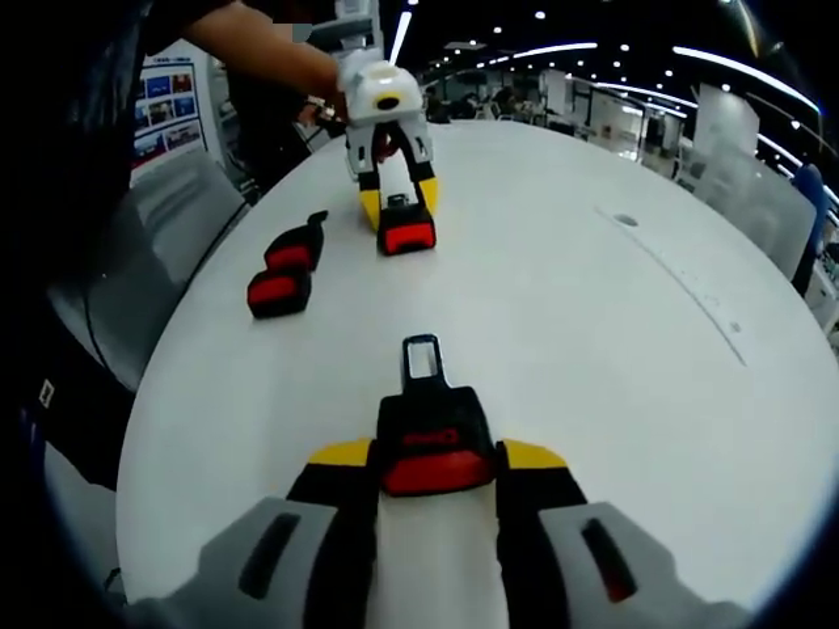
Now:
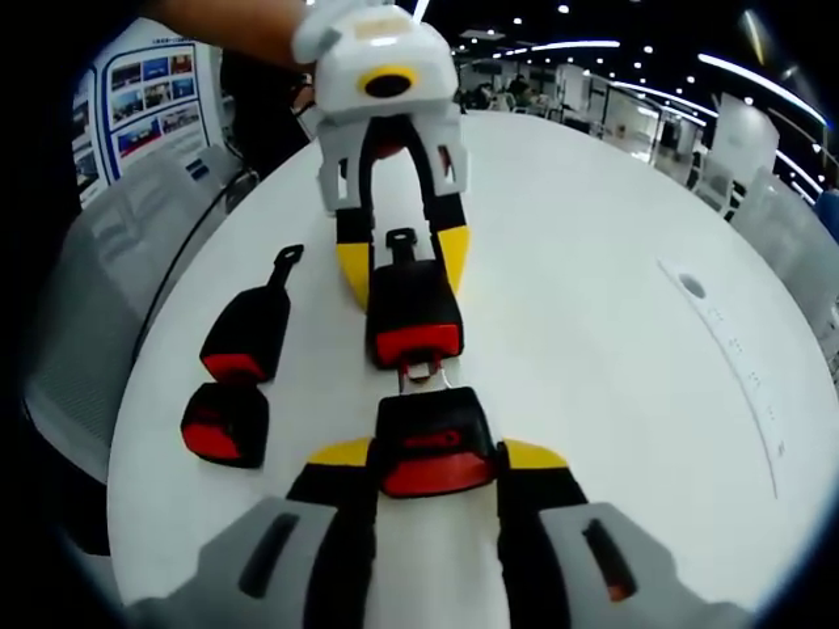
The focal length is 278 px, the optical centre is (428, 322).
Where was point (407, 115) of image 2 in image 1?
[396, 121]
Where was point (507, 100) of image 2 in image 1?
[492, 108]
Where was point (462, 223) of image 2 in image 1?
[432, 176]
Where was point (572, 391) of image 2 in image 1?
[512, 260]
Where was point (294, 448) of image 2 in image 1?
[330, 297]
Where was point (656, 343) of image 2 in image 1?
[583, 244]
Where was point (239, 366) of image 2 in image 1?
[294, 256]
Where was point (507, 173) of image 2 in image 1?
[479, 163]
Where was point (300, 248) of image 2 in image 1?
[325, 212]
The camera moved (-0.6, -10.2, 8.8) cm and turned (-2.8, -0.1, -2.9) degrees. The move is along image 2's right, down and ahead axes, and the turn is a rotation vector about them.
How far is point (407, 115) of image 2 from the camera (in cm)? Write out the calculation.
Match in image 1: (396, 121)
Lens distortion: too large to triangulate
Estimated depth ≈ 13.5 cm
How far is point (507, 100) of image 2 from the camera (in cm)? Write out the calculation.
Match in image 1: (492, 108)
Lens distortion: too large to triangulate
Estimated depth ≈ 389.0 cm
